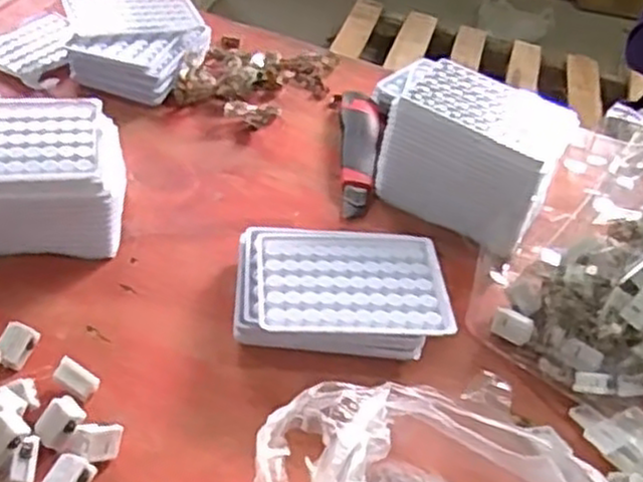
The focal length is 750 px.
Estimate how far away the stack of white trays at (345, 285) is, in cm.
53.4
